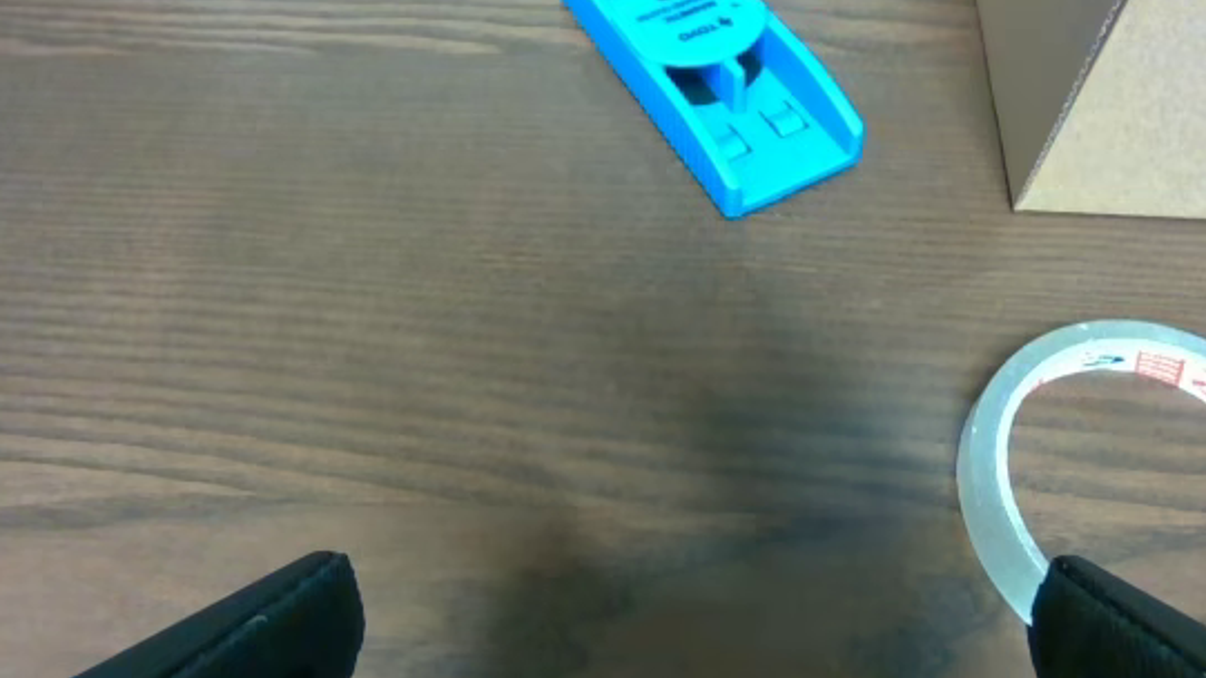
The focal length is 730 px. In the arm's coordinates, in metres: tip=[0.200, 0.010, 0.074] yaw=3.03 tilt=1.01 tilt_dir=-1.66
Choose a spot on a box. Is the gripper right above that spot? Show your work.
Box: at (1191, 50)
Going straight down, the gripper lands at: (696, 673)
Gap right in the picture ≈ 0.122 m
Gap up in the picture ≈ 0.130 m
Picture right, in the arm's axes = (cos(yaw), sin(yaw)) = (cos(3.03), sin(3.03)) = (-0.994, 0.111)
Picture up, in the arm's axes = (-sin(yaw), cos(yaw)) = (-0.111, -0.994)
Move = gap right × picture right + gap up × picture up = 0.122 × (-0.994, 0.111) + 0.130 × (-0.111, -0.994) = (-0.136, -0.116) m
New position = tip + move = (0.200, 0.010) + (-0.136, -0.116) = (0.064, -0.106) m
Length of the move = √((-0.136)² + (-0.116)²) = 0.179 m
Lined up (within 0.02 m)? 0.179 ≥ 0.02, so no
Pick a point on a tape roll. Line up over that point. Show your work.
Tape roll: at (1122, 346)
Going straight down, the gripper lands at: (696, 673)
Gap right in the picture ≈ 0.117 m
Gap up in the picture ≈ 0.081 m
Picture right, in the arm's axes = (cos(yaw), sin(yaw)) = (cos(3.03), sin(3.03)) = (-0.994, 0.111)
Picture up, in the arm's axes = (-sin(yaw), cos(yaw)) = (-0.111, -0.994)
Move = gap right × picture right + gap up × picture up = 0.117 × (-0.994, 0.111) + 0.081 × (-0.111, -0.994) = (-0.125, -0.068) m
New position = tip + move = (0.200, 0.010) + (-0.125, -0.068) = (0.075, -0.058) m
Length of the move = √((-0.125)² + (-0.068)²) = 0.142 m
Lined up already (within 0.02 m)? 0.142 ≥ 0.02, so no
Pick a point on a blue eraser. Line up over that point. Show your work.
Blue eraser: at (741, 99)
Going straight down, the gripper lands at: (696, 673)
Gap right in the picture ≈ 0.015 m
Gap up in the picture ≈ 0.174 m
Picture right, in the arm's axes = (cos(yaw), sin(yaw)) = (cos(3.03), sin(3.03)) = (-0.994, 0.111)
Picture up, in the arm's axes = (-sin(yaw), cos(yaw)) = (-0.111, -0.994)
Move = gap right × picture right + gap up × picture up = 0.015 × (-0.994, 0.111) + 0.174 × (-0.111, -0.994) = (-0.034, -0.171) m
New position = tip + move = (0.200, 0.010) + (-0.034, -0.171) = (0.166, -0.161) m
Length of the move = √((-0.034)² + (-0.171)²) = 0.174 m
Lined up already (within 0.02 m)? 0.174 ≥ 0.02, so no
